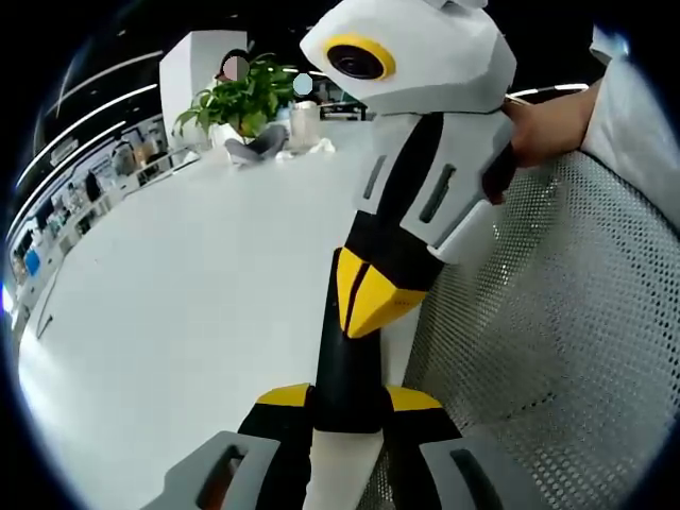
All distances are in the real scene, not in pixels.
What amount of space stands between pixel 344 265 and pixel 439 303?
0.307 feet

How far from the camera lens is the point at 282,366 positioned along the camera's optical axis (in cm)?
13.7

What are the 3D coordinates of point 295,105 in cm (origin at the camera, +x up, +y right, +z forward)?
(43.3, -14.5, 44.7)

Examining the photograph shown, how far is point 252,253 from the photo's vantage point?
0.222m

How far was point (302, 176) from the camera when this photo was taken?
1.268ft

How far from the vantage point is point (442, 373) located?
13.0cm

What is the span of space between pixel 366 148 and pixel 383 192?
0.561 m

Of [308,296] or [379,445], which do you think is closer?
[379,445]

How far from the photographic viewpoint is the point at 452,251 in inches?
2.80

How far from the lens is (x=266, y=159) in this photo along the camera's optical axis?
0.505 meters

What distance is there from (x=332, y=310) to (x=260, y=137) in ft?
1.999

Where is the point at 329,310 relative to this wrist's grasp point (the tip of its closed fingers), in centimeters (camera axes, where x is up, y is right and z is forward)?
(2.6, -1.2, 1.8)

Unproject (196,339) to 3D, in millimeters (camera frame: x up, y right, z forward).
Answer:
(-54, -128, 146)

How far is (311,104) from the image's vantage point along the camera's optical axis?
1.461 feet

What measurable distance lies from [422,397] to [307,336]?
9.4 centimetres

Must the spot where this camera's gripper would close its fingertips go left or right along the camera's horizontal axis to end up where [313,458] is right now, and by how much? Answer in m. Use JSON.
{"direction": "left", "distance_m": 0.019}

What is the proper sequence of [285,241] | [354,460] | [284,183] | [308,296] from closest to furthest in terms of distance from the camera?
[354,460] → [308,296] → [285,241] → [284,183]

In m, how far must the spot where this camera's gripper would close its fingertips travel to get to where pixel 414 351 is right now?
0.050

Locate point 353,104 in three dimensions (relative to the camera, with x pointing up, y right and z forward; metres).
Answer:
(1.252, 0.007, 1.321)

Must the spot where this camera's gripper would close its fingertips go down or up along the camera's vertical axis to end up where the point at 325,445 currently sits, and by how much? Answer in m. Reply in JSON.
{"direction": "down", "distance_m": 0.047}

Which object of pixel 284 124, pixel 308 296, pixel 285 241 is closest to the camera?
pixel 308 296

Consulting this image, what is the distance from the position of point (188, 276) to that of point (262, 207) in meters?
0.150

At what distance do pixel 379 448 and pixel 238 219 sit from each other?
30.5cm

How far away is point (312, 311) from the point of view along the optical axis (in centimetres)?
17.0

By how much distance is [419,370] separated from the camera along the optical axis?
134 millimetres

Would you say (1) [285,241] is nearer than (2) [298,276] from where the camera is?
No

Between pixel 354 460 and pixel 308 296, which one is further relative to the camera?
pixel 308 296
